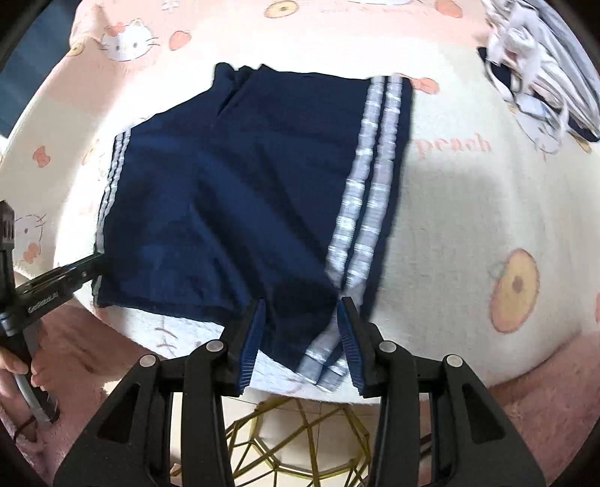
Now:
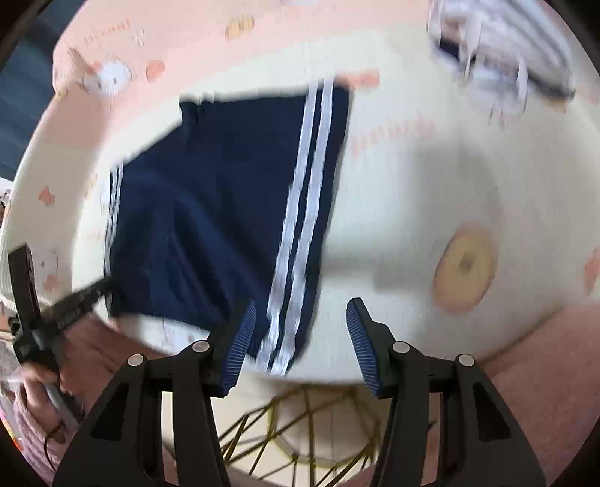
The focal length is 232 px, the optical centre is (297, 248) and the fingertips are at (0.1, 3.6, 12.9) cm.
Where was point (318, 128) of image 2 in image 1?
[386, 114]
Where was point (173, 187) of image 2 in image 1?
[197, 155]
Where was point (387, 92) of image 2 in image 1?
[446, 104]
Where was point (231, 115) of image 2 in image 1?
[279, 84]
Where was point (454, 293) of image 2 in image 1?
[506, 313]
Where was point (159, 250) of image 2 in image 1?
[172, 227]
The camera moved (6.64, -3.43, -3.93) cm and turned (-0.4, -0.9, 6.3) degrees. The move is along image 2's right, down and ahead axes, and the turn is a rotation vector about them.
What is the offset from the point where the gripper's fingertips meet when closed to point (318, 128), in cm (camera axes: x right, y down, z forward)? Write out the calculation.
In image 1: (386, 114)
Lens distortion: too large to triangulate
Estimated depth ≈ 20.7 cm
Right of the camera ≈ 2.1 cm
Down from the camera ≈ -12.0 cm
From the fingertips = (right, down, depth) - fingertips = (2.1, -12.0, 20.7) - (0.1, 3.6, 12.9) = (2.0, -15.6, 7.8) cm
If I closed now, would that point be between the fingertips? no
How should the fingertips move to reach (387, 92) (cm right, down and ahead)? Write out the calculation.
In image 1: (446, 104)
Lens distortion: too large to triangulate
Estimated depth ≈ 19.7 cm
Right of the camera ≈ 9.9 cm
Down from the camera ≈ -17.2 cm
From the fingertips = (right, down, depth) - fingertips = (9.9, -17.2, 19.7) - (0.1, 3.6, 12.9) = (9.8, -20.8, 6.8) cm
If I closed now, would that point be between the fingertips? no
